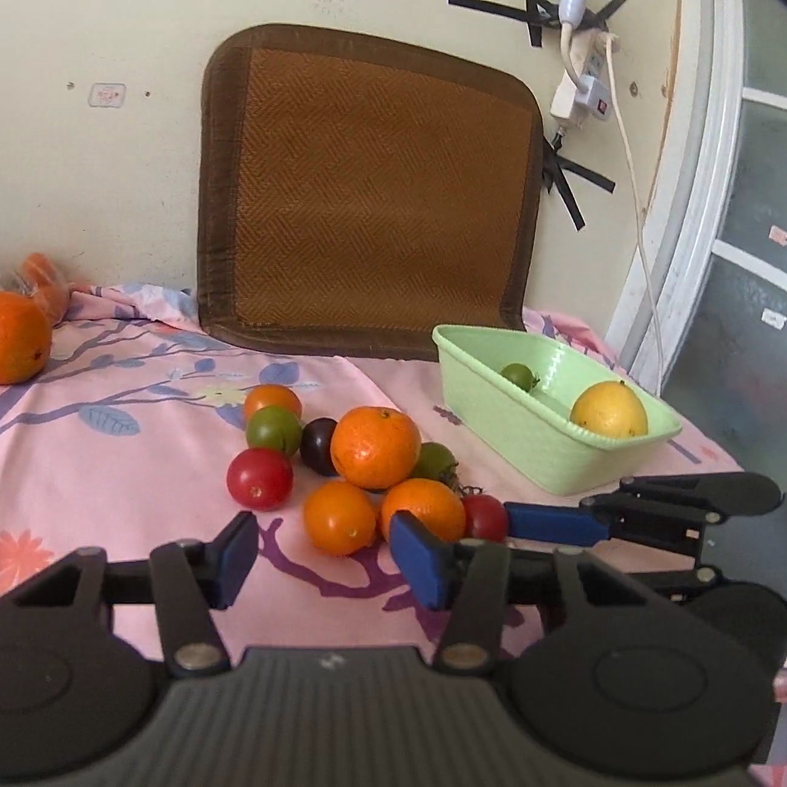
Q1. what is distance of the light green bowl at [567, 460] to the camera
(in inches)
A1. 9.3 inches

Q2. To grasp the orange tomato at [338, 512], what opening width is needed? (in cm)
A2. 3.0 centimeters

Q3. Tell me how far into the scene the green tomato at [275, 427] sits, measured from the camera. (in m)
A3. 0.223 meters

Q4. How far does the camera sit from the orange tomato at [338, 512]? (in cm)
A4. 17.9 centimeters

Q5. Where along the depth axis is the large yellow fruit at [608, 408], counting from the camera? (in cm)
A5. 27.8 centimeters

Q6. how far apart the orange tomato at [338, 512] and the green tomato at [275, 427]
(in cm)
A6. 6.3 centimeters

